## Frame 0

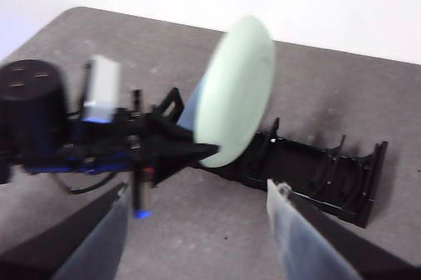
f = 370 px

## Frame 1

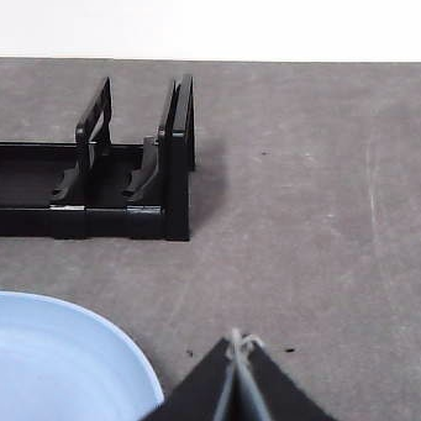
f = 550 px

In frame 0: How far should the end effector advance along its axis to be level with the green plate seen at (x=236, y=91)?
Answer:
0.319 meters
